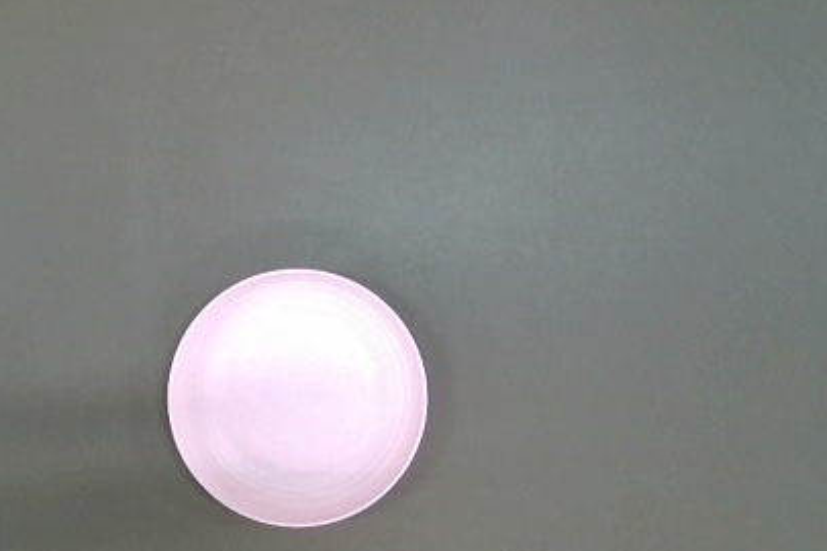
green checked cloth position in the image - not found
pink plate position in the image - (299, 394)
